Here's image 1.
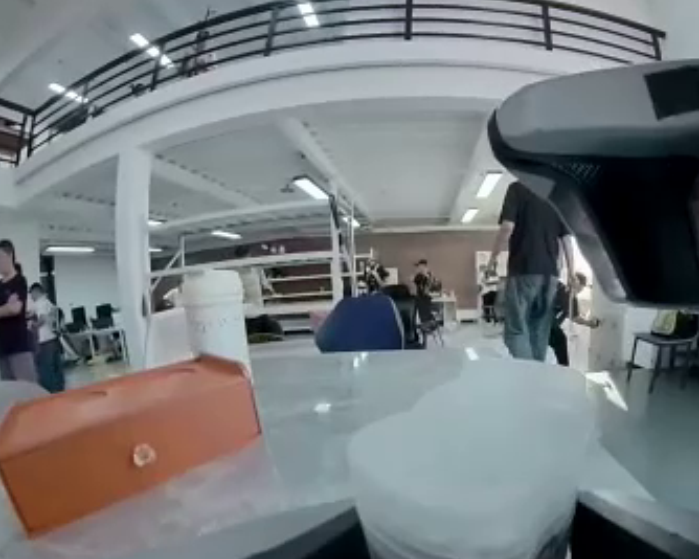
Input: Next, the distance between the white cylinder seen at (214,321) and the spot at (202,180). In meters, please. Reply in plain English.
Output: Looks like 4.97 metres.
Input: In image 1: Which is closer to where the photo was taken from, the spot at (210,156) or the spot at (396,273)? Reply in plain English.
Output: The spot at (210,156).
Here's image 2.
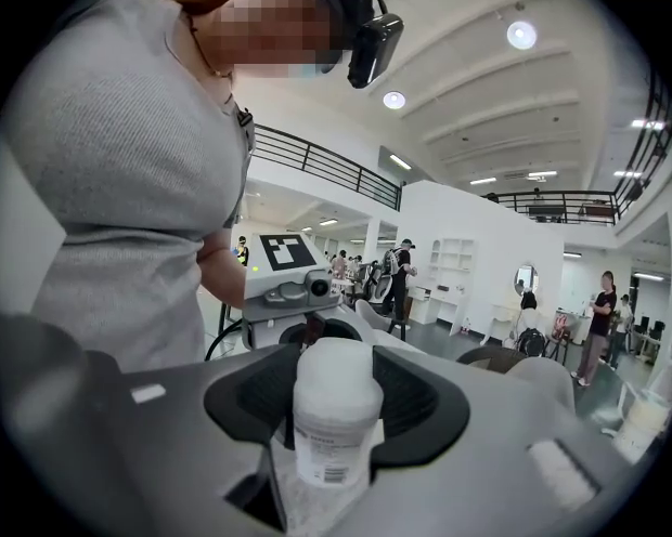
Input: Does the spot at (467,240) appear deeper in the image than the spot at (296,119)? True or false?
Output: False.
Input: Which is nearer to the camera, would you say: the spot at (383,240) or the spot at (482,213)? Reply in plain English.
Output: the spot at (482,213)
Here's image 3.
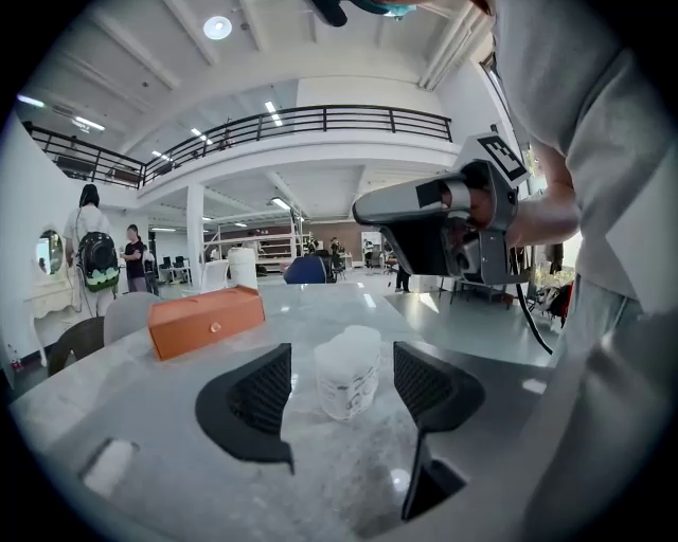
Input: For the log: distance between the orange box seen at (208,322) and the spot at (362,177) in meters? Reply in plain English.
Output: Estimated: 3.67 metres.
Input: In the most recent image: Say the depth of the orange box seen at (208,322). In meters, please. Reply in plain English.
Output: The depth is 0.25 metres.
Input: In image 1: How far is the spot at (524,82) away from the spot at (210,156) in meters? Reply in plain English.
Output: I get 3.63 metres.
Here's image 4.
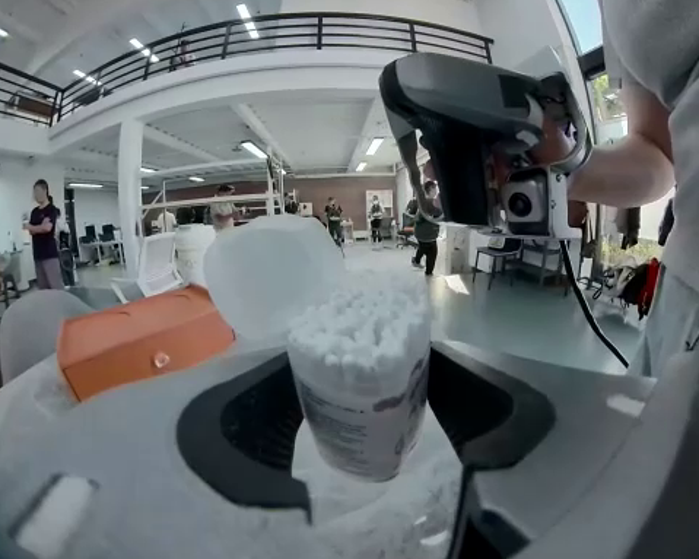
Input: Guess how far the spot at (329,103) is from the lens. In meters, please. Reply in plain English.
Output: 2.63 metres.
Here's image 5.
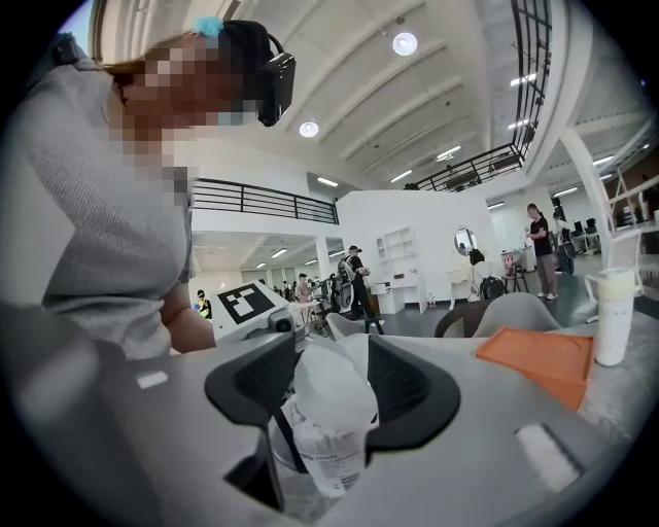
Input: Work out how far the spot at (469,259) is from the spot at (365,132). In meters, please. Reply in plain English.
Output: roughly 5.52 metres
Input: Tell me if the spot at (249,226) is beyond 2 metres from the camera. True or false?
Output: True.
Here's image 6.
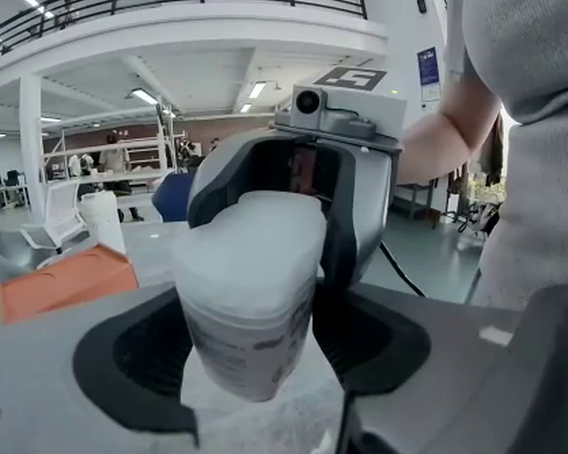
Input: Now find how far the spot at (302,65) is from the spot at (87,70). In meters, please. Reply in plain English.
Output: ~4.09 metres
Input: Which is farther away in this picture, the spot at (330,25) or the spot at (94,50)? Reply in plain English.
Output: The farther one is the spot at (330,25).
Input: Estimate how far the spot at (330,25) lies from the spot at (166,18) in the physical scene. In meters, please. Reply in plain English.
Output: They're about 2.13 metres apart.
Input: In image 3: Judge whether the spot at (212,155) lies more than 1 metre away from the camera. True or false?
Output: True.
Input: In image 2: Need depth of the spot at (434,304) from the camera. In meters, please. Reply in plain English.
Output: Approximately 3.05 metres.
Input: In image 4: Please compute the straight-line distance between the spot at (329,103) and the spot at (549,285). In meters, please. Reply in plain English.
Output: ~3.92 metres
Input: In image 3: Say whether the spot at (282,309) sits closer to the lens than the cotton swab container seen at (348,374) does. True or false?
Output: False.
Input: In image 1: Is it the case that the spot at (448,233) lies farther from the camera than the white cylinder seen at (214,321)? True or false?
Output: True.
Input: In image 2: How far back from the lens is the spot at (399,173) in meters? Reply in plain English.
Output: About 6.29 metres.
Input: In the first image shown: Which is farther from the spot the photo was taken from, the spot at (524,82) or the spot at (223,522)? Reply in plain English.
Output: The spot at (524,82) is the more distant one.
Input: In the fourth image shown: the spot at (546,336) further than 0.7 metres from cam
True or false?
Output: True.
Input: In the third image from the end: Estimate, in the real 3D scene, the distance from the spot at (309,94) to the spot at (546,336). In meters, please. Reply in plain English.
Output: Looks like 3.33 metres.
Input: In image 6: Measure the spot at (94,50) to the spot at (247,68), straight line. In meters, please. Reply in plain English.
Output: Straight line: 2.48 metres.
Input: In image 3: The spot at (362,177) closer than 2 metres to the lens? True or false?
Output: False.
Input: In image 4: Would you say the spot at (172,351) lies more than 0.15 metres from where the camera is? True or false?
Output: True.
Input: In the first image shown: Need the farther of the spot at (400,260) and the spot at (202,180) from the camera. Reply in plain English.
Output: The spot at (400,260).
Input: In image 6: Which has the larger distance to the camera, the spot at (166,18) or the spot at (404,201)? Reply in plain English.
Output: the spot at (404,201)
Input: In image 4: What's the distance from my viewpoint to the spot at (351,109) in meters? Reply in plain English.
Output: Somewhere near 2.83 metres.
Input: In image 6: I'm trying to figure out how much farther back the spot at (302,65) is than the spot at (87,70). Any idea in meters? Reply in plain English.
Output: That's about 1.55 metres.
